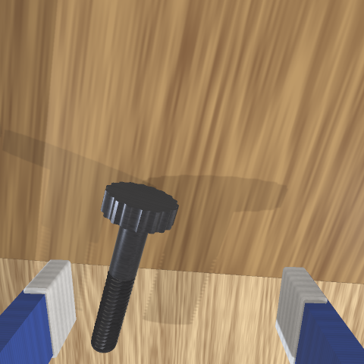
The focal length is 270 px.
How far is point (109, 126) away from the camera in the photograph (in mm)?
150

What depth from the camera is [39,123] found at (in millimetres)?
152

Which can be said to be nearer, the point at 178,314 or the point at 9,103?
the point at 9,103

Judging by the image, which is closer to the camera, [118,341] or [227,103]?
[227,103]

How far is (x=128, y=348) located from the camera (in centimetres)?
18.8

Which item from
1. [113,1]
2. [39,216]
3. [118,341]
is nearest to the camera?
[113,1]

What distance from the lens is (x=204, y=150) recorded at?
0.495ft

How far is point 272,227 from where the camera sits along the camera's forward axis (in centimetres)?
16.0

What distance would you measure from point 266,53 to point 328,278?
13.6cm

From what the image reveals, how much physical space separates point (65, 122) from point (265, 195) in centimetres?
12.1

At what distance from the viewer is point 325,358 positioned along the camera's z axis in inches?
2.41

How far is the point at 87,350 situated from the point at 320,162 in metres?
0.196

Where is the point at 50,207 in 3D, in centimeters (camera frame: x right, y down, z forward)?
(-8.0, 1.5, 16.5)

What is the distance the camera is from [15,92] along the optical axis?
14.8 centimetres

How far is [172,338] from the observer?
0.602ft

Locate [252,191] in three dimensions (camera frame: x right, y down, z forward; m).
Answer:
(0.040, 0.005, 0.155)
